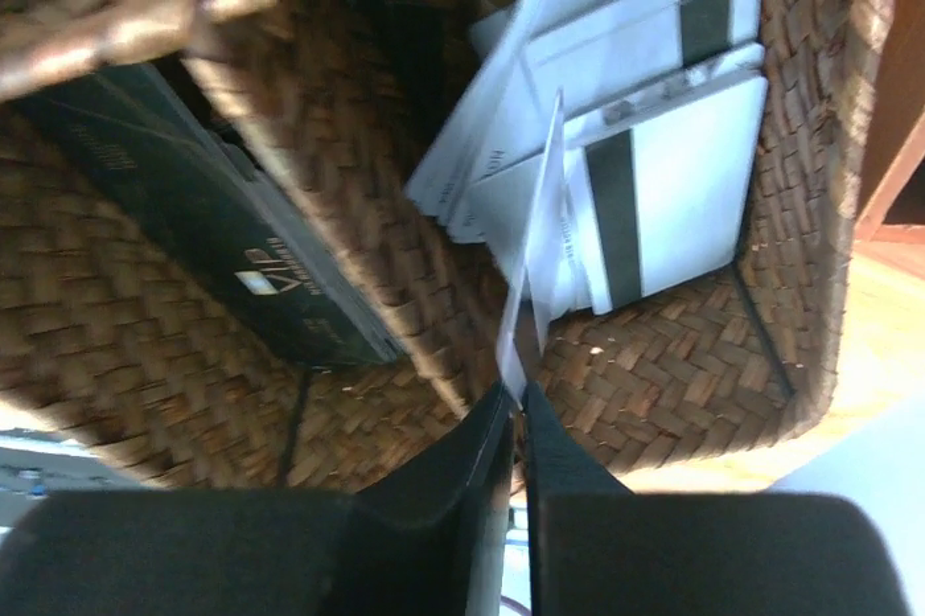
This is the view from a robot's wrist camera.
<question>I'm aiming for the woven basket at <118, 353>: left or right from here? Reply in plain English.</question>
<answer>Left!</answer>
